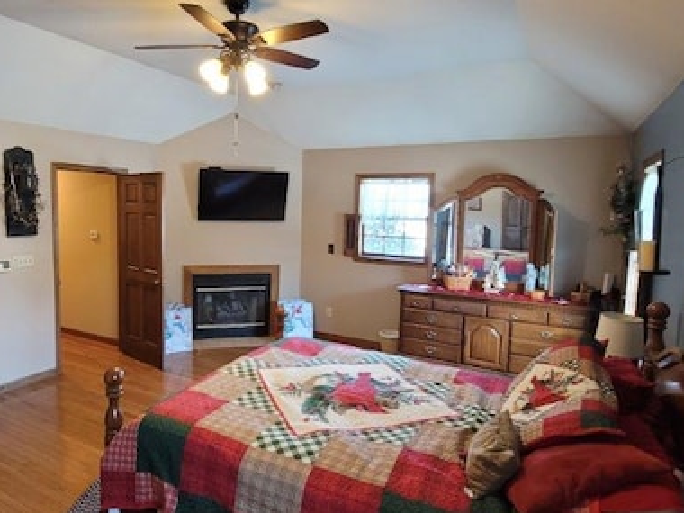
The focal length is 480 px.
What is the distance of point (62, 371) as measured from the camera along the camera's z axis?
167 inches

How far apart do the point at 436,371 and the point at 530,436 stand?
1.07 meters

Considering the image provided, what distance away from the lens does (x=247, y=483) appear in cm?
170

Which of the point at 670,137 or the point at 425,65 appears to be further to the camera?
the point at 425,65

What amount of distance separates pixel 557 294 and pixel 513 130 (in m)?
1.54

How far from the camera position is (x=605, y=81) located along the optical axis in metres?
3.29

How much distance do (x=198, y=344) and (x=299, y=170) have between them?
2.34m

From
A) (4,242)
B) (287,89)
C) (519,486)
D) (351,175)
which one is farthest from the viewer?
(351,175)

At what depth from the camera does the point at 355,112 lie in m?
4.83

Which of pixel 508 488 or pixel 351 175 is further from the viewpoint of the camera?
pixel 351 175

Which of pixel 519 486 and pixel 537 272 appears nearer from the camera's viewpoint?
pixel 519 486

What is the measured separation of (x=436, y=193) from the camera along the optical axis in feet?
16.9

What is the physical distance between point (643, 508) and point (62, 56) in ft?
13.3

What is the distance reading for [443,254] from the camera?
16.8 ft

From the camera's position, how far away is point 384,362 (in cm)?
290

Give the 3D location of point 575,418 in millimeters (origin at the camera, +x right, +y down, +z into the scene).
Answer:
(728, 519, 1679)

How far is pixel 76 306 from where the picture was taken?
17.6 ft

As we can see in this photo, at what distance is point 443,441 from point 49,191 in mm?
3838

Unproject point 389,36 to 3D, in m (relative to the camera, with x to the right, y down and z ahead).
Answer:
(0.28, -1.41, 3.17)

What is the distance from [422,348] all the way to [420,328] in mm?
191

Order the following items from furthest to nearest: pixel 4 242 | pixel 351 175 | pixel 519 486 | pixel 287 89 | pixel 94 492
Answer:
pixel 351 175 → pixel 287 89 → pixel 4 242 → pixel 94 492 → pixel 519 486

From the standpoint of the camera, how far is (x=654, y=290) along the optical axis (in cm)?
309

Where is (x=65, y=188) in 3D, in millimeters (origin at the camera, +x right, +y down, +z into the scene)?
(-3247, -804, 5227)
